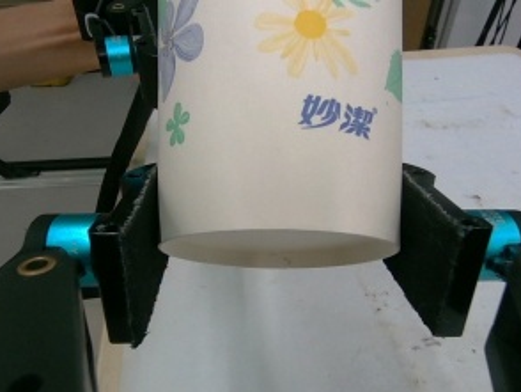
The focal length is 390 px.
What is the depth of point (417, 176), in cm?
9.7
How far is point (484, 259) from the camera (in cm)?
7.7
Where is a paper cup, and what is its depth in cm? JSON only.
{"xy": [280, 68], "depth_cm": 7.7}
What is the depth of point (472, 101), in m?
0.427
